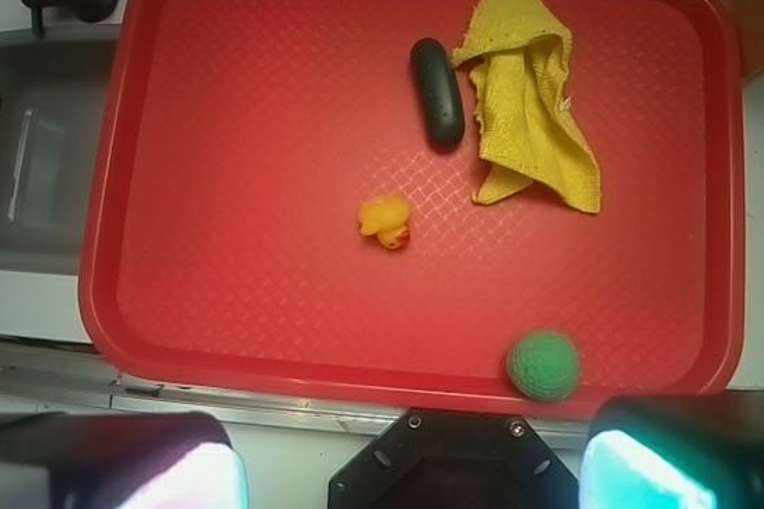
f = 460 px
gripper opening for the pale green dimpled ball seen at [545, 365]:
0.04 meters
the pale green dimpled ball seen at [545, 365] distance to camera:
0.26 meters
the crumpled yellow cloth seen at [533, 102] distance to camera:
0.29 meters
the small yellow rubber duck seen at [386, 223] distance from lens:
0.28 meters
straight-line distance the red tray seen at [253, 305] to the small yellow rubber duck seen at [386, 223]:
0.10 meters
